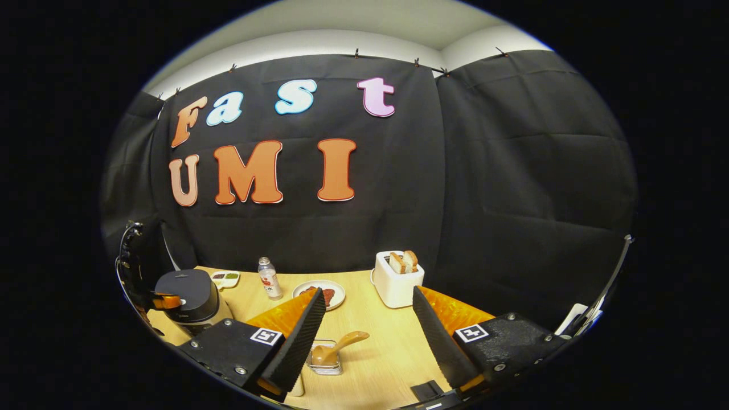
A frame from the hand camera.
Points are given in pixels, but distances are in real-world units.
Calculate the distance from point (485,148) to point (323,339). Roughly is fine. ~100 cm
what is distance of point (303,280) to the camera
Roughly is fine. Around 70 cm.
how far away is point (485,148) from the camera in this shot
Roughly is fine. It's 65 cm away.
